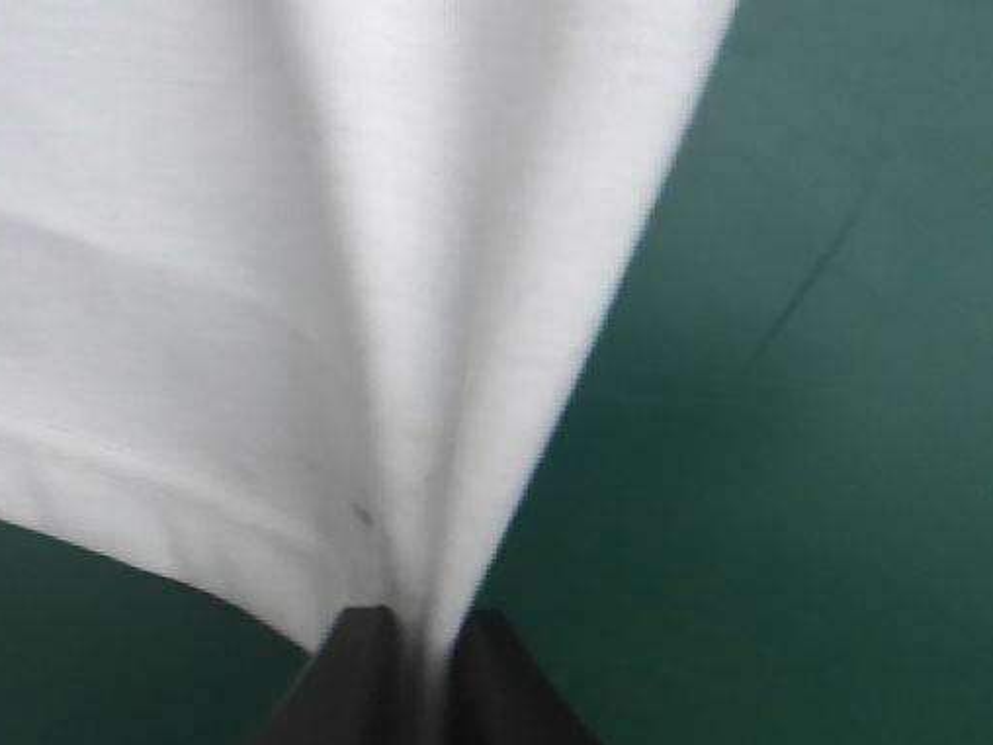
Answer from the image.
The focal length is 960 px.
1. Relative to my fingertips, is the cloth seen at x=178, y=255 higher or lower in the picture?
In the picture, the cloth seen at x=178, y=255 appears higher than the fingertips.
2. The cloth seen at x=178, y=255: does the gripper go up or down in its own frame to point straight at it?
Move the gripper up.
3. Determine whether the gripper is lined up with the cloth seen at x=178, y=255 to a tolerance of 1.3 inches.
No.
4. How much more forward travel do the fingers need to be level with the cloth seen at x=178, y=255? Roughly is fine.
6 centimetres or so.
